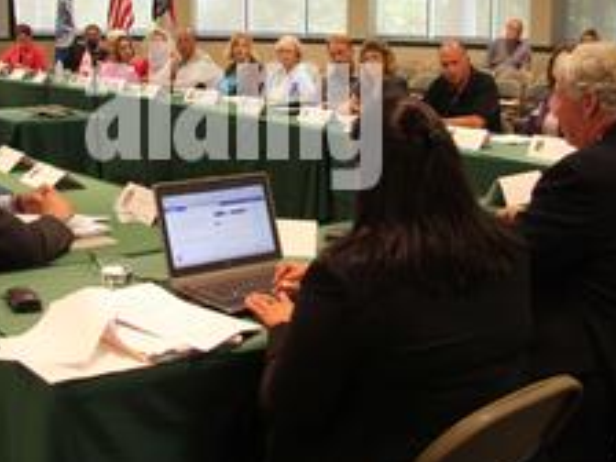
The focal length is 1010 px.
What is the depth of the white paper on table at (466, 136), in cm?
503.7
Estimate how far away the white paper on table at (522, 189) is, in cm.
348.1
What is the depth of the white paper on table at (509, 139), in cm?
507.4
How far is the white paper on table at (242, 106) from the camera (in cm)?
679.7
